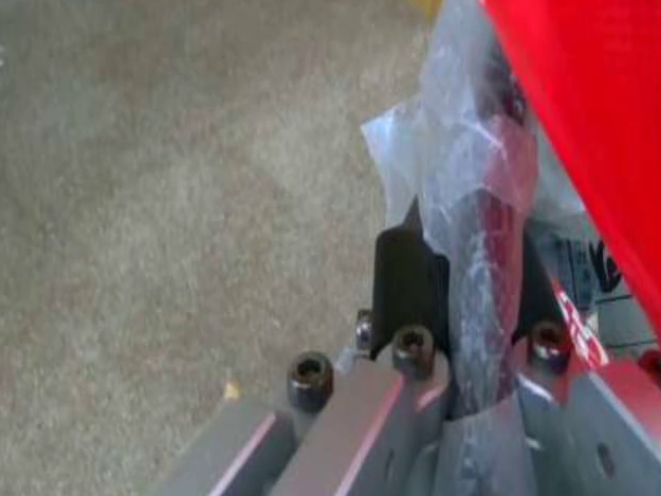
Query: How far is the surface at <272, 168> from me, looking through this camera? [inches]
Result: 22.3 in
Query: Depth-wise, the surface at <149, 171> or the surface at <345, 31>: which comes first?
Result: the surface at <149, 171>
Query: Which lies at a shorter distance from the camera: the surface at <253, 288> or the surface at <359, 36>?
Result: the surface at <253, 288>
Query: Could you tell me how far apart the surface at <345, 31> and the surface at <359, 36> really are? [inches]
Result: 0.8 in
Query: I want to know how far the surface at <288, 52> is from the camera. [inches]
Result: 26.2 in
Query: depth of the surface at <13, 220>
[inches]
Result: 20.8 in
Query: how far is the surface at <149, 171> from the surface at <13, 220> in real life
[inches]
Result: 4.9 in
